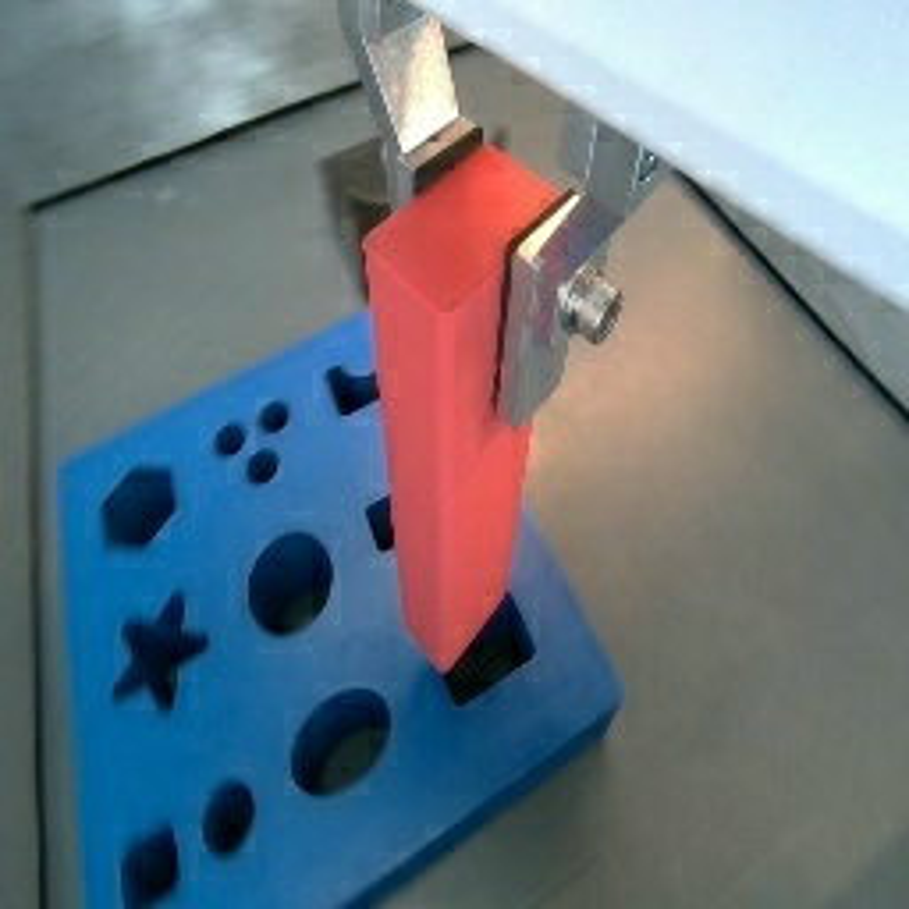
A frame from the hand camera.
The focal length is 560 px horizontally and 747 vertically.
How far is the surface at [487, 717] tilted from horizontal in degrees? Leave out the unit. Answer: 1
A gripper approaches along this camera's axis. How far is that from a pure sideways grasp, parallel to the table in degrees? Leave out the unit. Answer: 55
